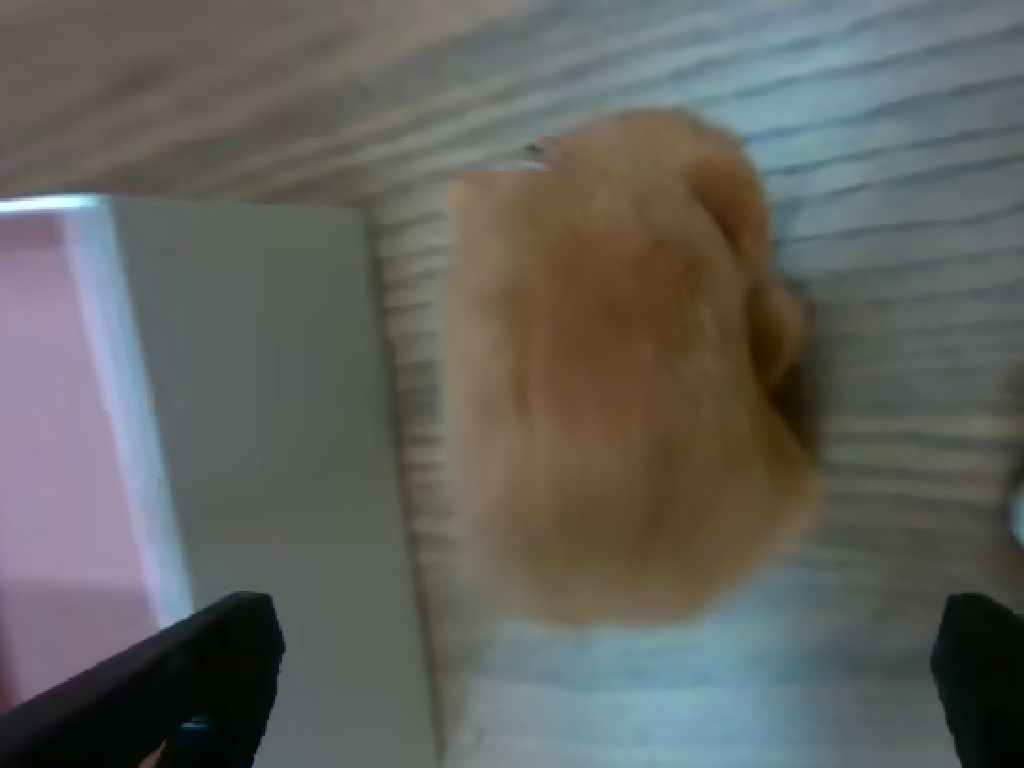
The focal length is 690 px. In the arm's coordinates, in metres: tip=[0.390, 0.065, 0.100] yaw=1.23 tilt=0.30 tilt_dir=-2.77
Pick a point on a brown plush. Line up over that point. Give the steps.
Brown plush: pixel (634, 470)
Spot straight below the gripper: (630, 544)
Offset right in the picture ≈ -0.001 m
Offset up in the picture ≈ 0.014 m
Picture right, in the arm's axes = (cos(yaw), sin(yaw)) = (cos(1.23), sin(1.23)) = (0.334, 0.942)
Picture up, in the arm's axes = (-sin(yaw), cos(yaw)) = (-0.942, 0.334)
Move = offset right · picture right + offset up · picture up = -0.001 · (0.334, 0.942) + 0.014 · (-0.942, 0.334) = (-0.014, 0.004) m
Goal = tip + move = (0.390, 0.065) + (-0.014, 0.004) = (0.376, 0.069) m
Length of the move = √((-0.014)² + 0.004²) = 0.015 m
Lined up already (within 0.02 m)? 0.015 < 0.02, so yes
